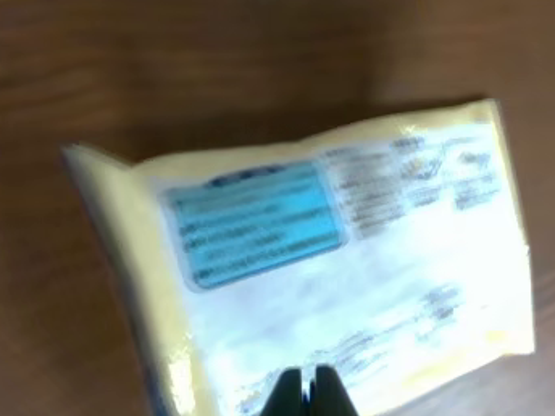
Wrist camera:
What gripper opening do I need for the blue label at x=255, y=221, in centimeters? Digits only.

3.3

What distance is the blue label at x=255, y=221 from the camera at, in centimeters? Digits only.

17.4

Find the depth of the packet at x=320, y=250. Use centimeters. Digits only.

18.8

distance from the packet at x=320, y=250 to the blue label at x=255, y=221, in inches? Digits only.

1.1

